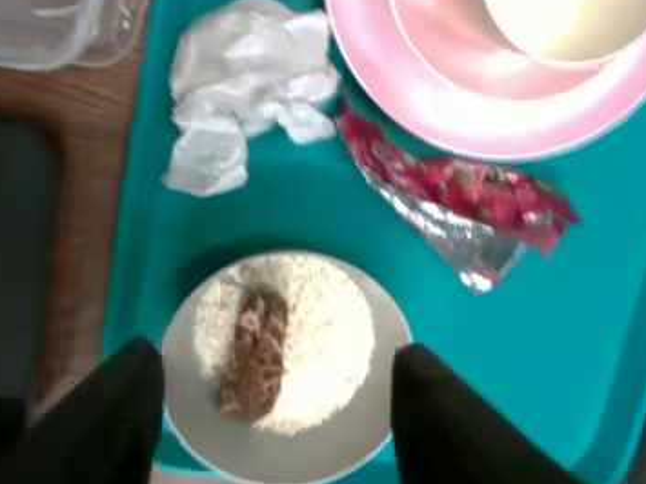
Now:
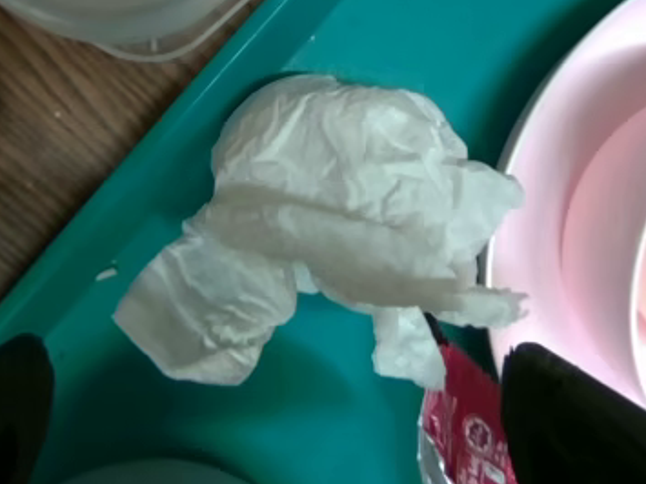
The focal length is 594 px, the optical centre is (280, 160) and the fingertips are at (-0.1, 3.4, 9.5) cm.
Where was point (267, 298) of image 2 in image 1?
[230, 138]
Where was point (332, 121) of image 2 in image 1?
[206, 37]
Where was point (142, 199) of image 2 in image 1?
[153, 127]
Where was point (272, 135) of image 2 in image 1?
[186, 60]
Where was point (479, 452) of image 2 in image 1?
[383, 158]
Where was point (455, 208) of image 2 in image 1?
[288, 44]
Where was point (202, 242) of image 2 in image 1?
[192, 132]
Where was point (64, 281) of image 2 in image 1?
[143, 192]
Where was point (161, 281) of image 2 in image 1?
[181, 159]
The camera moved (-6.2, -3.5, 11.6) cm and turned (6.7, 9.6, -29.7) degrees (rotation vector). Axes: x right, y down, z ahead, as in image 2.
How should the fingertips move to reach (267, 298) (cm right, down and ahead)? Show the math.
In image 1: (230, 138)
Lens distortion: small
With the camera's turn undone = (230, 138) rotated by (-6.7, -9.6, 29.7) degrees = (132, 157)
Parallax in y = 157 - 298 = -141 px
Pixels from centre = 157 - 160 = -3 px
Depth = (focal length × move down - pixels from centre × move ahead) / parallax = (594 × (-3.5) - (-3) × 11.6) / (-141) = (-2079 - (-34.8)) / (-141) = -2044.2 / (-141) = 14.5 cm
Right of the camera = (x - centre x) × depth / focal length = (267 - 280) × 14.5 / 594 = -0.3 cm
Down from the camera = (y - centre y) × depth / focal length = (298 - 160) × 14.5 / 594 = 3.4 cm
From the fingertips = (right, down, depth) - fingertips = (-0.3, 3.4, 14.5) - (-0.1, 3.4, 9.5) = (-0.2, 0.0, 5.0) cm
Between the fingers? no
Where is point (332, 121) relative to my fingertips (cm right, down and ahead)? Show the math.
In image 1: (206, 37)
Lens distortion: small
With the camera's turn undone = (206, 37) rotated by (-6.7, -9.6, 29.7) degrees = (163, 57)
Parallax in x = 163 - 332 = -169 px
Pixels from centre = 163 - 280 = -117 px
Depth = (focal length × move right - pixels from centre × move ahead) / parallax = (594 × (-6.2) - (-117) × 11.6) / (-169) = (-3682.8 - (-1357.2)) / (-169) = -2325.6 / (-169) = 13.8 cm
Right of the camera = (x - centre x) × depth / focal length = (332 - 280) × 13.8 / 594 = 1.2 cm
Down from the camera = (y - centre y) × depth / focal length = (121 - 160) × 13.8 / 594 = -0.9 cm
From the fingertips = (right, down, depth) - fingertips = (1.2, -0.9, 13.8) - (-0.1, 3.4, 9.5) = (1.3, -4.3, 4.3) cm
Between the fingers? no
